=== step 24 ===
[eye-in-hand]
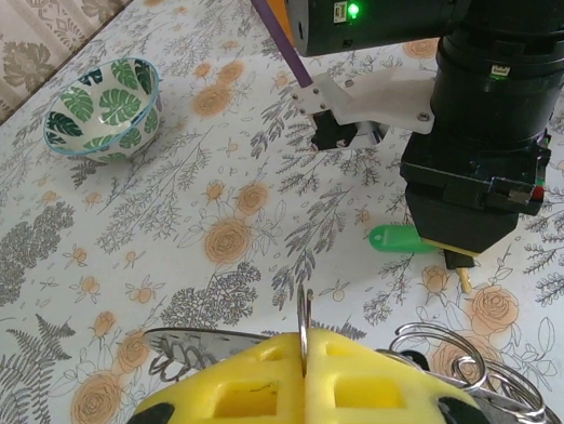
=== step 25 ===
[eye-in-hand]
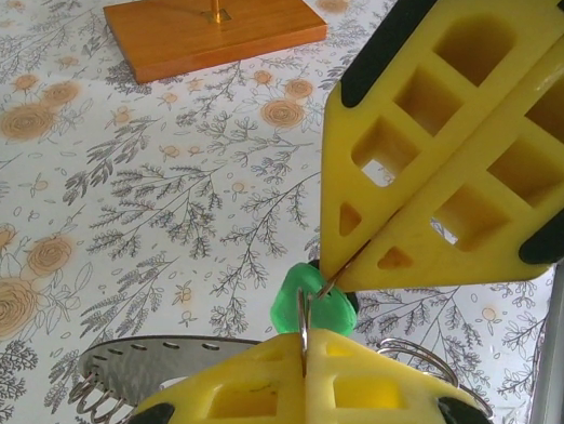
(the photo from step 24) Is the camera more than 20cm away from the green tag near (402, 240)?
yes
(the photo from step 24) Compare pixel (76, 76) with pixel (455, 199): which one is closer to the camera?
pixel (455, 199)
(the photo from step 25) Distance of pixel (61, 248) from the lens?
29.3cm
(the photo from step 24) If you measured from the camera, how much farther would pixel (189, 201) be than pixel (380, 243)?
7.8cm
